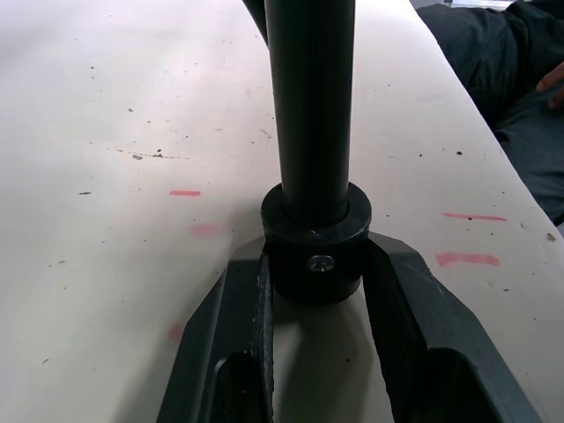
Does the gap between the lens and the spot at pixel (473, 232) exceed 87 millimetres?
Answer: Yes
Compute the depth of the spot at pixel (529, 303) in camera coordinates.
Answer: From where the picture was taken, the spot at pixel (529, 303) is about 101 millimetres away.
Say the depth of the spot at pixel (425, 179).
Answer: Measured from the camera, the spot at pixel (425, 179) is 141 millimetres away.
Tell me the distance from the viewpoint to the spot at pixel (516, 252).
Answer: The z-distance from the camera to the spot at pixel (516, 252) is 115 millimetres.
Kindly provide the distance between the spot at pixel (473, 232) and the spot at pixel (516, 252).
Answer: The Euclidean distance from the spot at pixel (473, 232) to the spot at pixel (516, 252) measures 14 millimetres.
